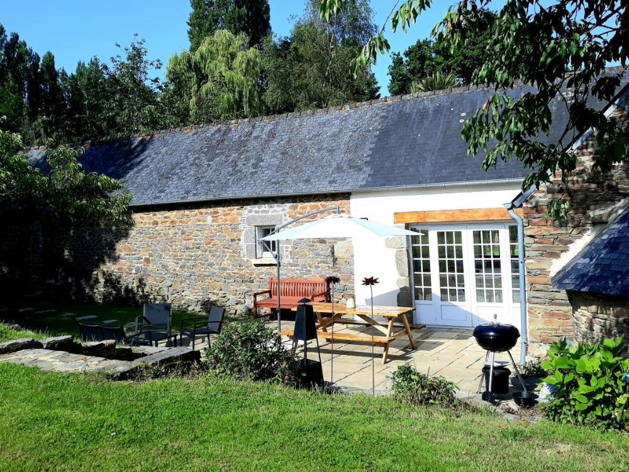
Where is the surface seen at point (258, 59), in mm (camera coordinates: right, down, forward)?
(-2419, -7580, 24914)

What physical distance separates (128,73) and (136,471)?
26889 millimetres

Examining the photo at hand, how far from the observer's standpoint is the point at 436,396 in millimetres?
5703

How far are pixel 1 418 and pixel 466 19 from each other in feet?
17.6

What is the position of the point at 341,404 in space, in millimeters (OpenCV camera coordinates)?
(260, 1601, 5515)

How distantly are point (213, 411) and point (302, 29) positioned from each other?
27.2m

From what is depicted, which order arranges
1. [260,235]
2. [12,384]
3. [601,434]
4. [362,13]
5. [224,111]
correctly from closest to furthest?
[601,434]
[12,384]
[260,235]
[224,111]
[362,13]

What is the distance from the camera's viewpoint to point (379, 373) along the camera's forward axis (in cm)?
782

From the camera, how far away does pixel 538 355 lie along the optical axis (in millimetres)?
7850

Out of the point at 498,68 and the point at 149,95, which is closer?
the point at 498,68

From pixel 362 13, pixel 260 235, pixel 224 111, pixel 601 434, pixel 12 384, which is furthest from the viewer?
pixel 362 13

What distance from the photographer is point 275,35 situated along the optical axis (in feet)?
111

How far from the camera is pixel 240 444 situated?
430 cm

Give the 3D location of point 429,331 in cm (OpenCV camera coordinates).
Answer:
(215, 179, 1083)

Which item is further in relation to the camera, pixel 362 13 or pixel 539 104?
pixel 362 13

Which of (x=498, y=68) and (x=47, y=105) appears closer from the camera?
(x=498, y=68)

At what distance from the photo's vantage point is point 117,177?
1613cm

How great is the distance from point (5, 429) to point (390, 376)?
14.8 feet

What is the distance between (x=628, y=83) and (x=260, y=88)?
71.0 ft

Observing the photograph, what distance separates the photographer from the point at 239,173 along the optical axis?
1387 centimetres

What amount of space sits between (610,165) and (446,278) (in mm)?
5707

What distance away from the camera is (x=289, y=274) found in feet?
42.0

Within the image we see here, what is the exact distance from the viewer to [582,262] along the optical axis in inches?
264
